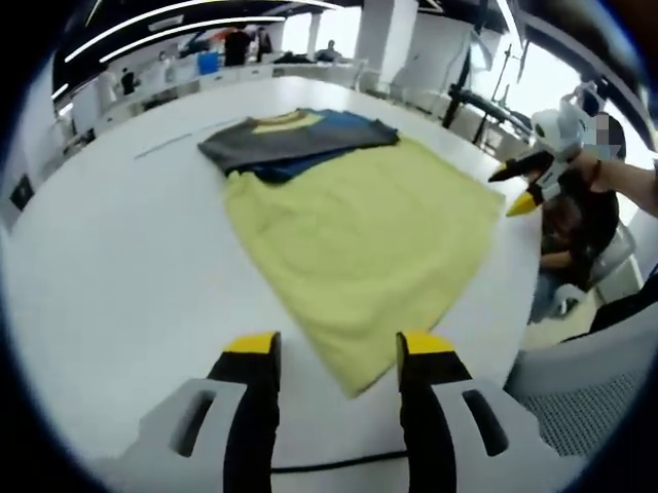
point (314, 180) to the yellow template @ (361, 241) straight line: 0.094 m
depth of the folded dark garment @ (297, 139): 0.296 m
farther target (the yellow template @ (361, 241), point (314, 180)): point (314, 180)
